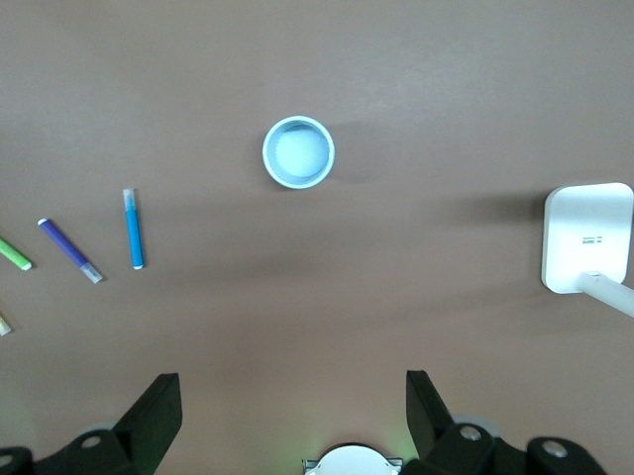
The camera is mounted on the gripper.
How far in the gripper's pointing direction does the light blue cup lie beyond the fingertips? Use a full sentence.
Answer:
For the fingertips to be even with the light blue cup, the arm must advance 42.1 centimetres.
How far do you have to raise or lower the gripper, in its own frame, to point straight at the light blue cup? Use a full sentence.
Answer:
From the hand camera's perspective, the light blue cup is offset from the gripper centerline by 14.5 centimetres up.
